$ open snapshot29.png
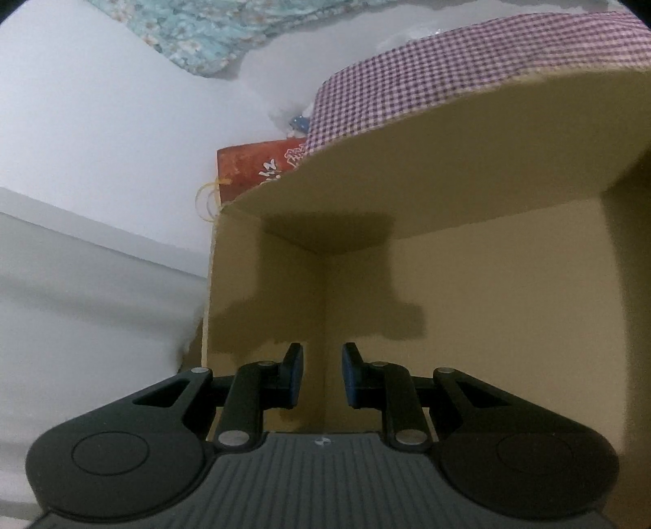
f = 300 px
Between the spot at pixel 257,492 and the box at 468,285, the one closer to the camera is the spot at pixel 257,492.
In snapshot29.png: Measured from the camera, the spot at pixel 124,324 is 864 mm away.
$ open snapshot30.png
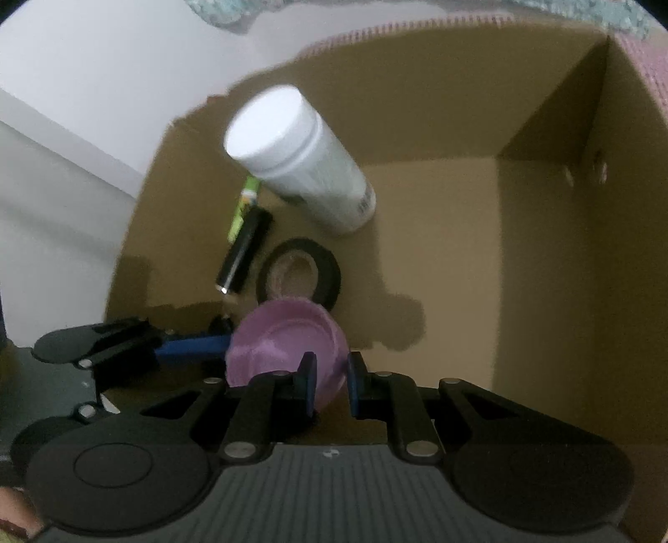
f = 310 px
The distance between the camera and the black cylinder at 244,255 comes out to 251 mm.
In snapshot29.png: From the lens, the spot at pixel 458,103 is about 94 mm away.
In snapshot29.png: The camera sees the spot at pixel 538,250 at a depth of 149 mm.
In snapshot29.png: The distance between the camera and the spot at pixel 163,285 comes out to 971 mm.
